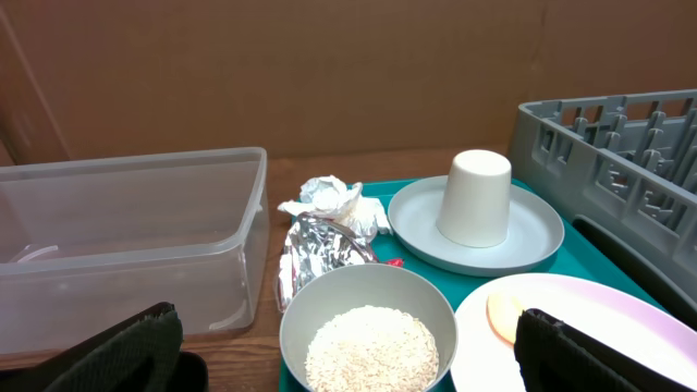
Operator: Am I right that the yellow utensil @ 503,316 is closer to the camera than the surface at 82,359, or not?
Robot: no
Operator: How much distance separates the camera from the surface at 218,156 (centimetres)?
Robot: ~38.7 cm
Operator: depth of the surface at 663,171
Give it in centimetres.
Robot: ~52.2 cm
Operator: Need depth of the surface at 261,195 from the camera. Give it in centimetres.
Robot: ~31.5 cm
